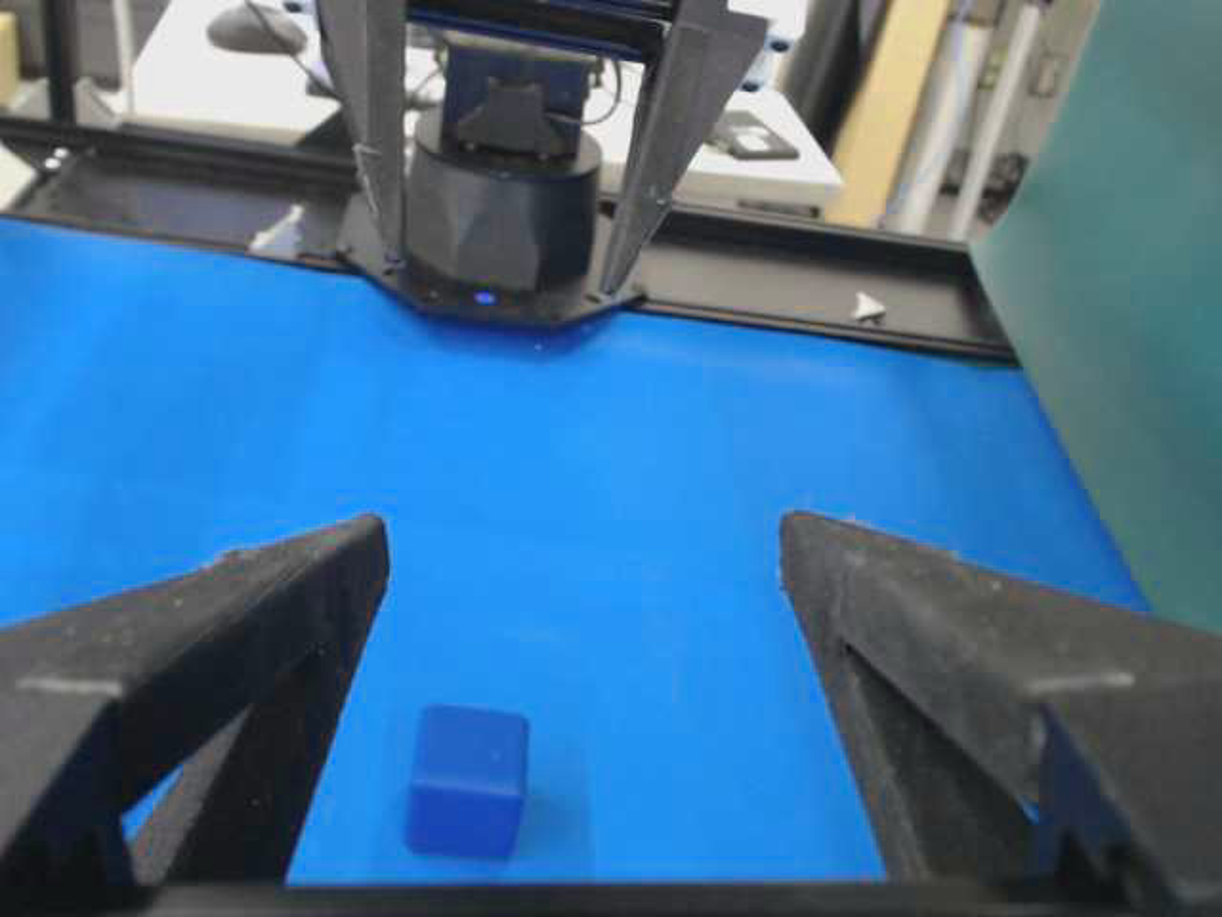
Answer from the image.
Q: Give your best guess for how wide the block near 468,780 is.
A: 3.8 centimeters
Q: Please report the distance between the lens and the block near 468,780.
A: 40.8 centimeters
